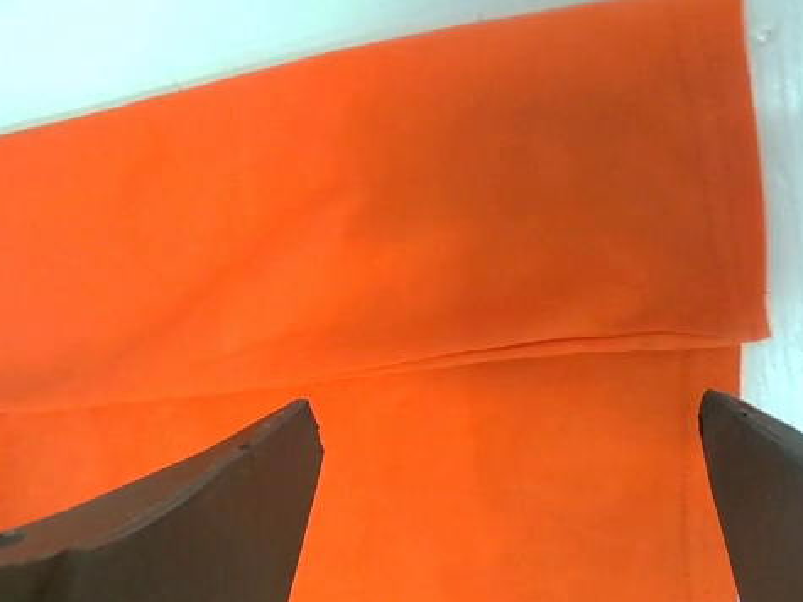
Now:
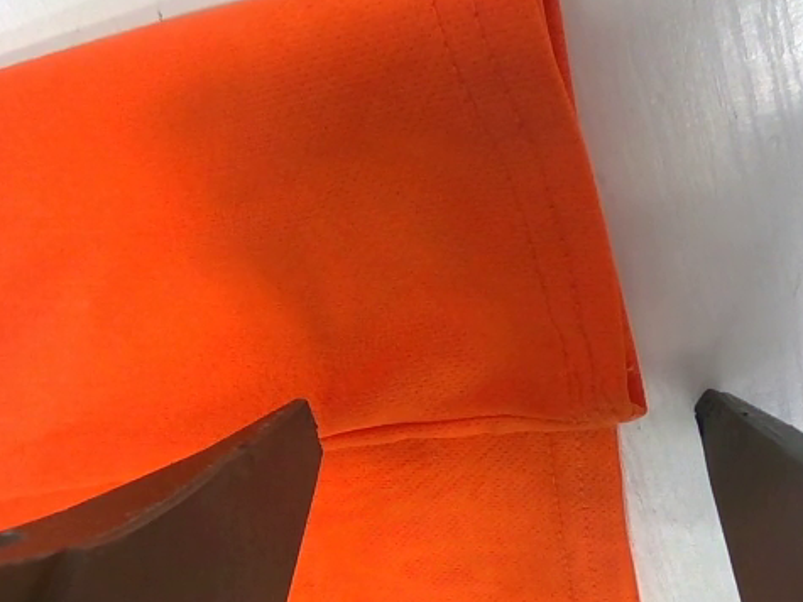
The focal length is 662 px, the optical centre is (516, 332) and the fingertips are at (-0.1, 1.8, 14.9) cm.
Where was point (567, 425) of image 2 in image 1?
[709, 340]
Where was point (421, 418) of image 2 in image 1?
[592, 333]
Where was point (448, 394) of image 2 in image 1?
[618, 317]
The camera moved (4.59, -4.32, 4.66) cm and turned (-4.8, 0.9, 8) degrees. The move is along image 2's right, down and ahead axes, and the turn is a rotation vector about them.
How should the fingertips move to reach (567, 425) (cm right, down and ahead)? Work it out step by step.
Match in image 1: (709, 340)
Lens distortion: small
Without the rotation = (709, 340) rotated by (4.8, -0.9, -8) degrees = (694, 258)
Parallax in y = 258 - 425 = -167 px
Pixels from centre = 258 - 332 = -74 px
Depth = (focal length * move down - pixels from centre * move ahead) / parallax = (662 * (-4.32) - (-74) * 4.66) / (-167) = (-2859.84 - (-344.84)) / (-167) = -2515 / (-167) = 15.1 cm
Right of the camera = (x - centre x) * depth / focal length = (567 - 516) * 15.1 / 662 = 1.2 cm
Down from the camera = (y - centre y) * depth / focal length = (425 - 332) * 15.1 / 662 = 2.1 cm
From the fingertips = (right, down, depth) - fingertips = (1.2, 2.1, 15.1) - (-0.1, 1.8, 14.9) = (1.3, 0.3, 0.2) cm
Would the fingertips close on that exact spot? yes
